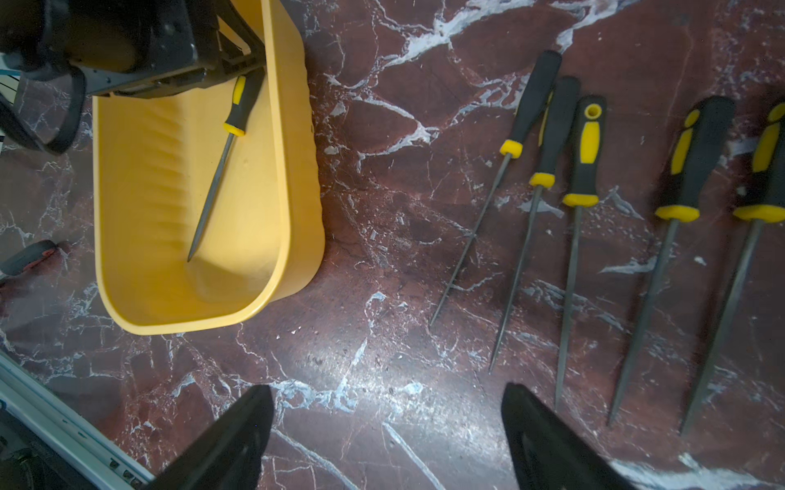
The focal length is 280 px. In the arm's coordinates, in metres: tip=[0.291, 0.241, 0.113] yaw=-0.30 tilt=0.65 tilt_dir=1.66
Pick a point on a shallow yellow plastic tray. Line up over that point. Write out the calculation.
Shallow yellow plastic tray: pixel (297, 170)
Going straight down, the gripper lands at: (427, 339)
Offset right in the picture ≈ -0.074 m
Offset up in the picture ≈ 0.102 m
Picture right, in the arm's axes = (cos(yaw), sin(yaw)) = (cos(-0.30), sin(-0.30)) = (0.955, -0.296)
Picture up, in the arm's axes = (-sin(yaw), cos(yaw)) = (0.296, 0.955)
Move = offset right · picture right + offset up · picture up = -0.074 · (0.955, -0.296) + 0.102 · (0.296, 0.955) = (-0.040, 0.119) m
New position = tip + move = (0.291, 0.241) + (-0.040, 0.119) = (0.251, 0.360) m
Distance to move = √((-0.040)² + 0.119²) = 0.126 m
Lined up to begin with (within 0.02 m)? 0.126 ≥ 0.02, so no
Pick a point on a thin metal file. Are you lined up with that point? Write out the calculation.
Thin metal file: pixel (220, 170)
Going straight down, the gripper lands at: (427, 339)
Offset right in the picture ≈ -0.184 m
Offset up in the picture ≈ 0.128 m
Picture right, in the arm's axes = (cos(yaw), sin(yaw)) = (cos(-0.30), sin(-0.30)) = (0.955, -0.296)
Picture up, in the arm's axes = (-sin(yaw), cos(yaw)) = (0.296, 0.955)
Move = offset right · picture right + offset up · picture up = -0.184 · (0.955, -0.296) + 0.128 · (0.296, 0.955) = (-0.138, 0.177) m
New position = tip + move = (0.291, 0.241) + (-0.138, 0.177) = (0.153, 0.418) m
Distance to move = √((-0.138)² + 0.177²) = 0.224 m
Lined up (within 0.02 m)? 0.224 ≥ 0.02, so no
